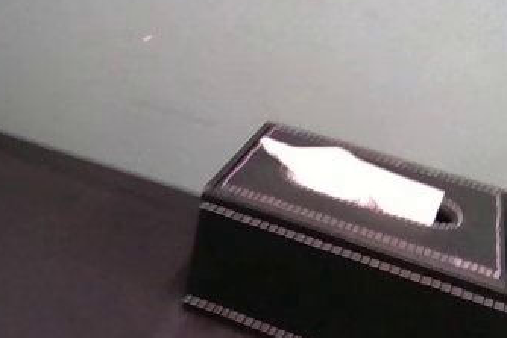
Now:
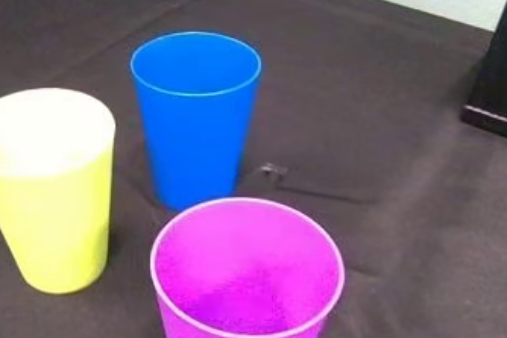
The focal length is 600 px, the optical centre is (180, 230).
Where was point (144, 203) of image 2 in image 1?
out of view
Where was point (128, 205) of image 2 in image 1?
out of view
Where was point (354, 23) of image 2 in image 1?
[89, 200]
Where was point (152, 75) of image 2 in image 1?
out of view
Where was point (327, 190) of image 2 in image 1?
out of view
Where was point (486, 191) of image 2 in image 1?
out of view
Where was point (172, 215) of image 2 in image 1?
out of view
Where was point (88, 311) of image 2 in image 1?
out of view
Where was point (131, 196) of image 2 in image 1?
out of view
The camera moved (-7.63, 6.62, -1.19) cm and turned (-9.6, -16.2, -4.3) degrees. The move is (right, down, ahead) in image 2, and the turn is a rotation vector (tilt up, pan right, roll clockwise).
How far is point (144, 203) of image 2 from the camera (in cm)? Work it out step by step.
In image 1: out of view, so can't triangulate
Depth by eye ≈ 34.1 cm
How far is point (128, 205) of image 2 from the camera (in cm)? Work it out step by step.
In image 1: out of view, so can't triangulate
Depth by eye ≈ 34.0 cm
